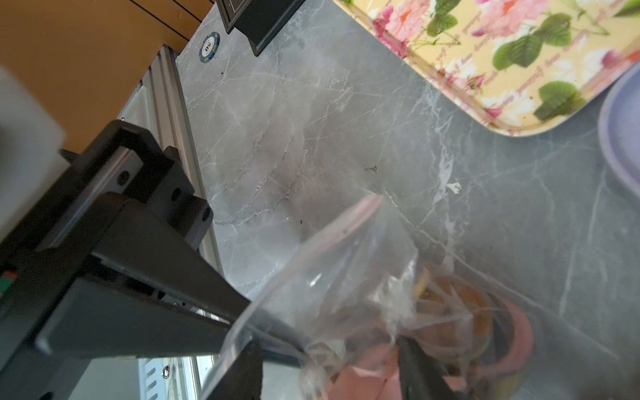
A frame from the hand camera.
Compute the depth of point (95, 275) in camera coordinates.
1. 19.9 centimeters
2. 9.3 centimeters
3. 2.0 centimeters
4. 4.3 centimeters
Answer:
2.
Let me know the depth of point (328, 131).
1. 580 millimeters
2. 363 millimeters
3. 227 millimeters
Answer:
3.
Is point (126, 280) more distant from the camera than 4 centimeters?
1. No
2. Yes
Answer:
2.
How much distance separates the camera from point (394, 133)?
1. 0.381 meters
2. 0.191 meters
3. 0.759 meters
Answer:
2.
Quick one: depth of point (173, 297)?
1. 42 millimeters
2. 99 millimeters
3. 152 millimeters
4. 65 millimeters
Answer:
2.
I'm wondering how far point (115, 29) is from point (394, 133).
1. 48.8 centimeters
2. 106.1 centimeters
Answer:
1.
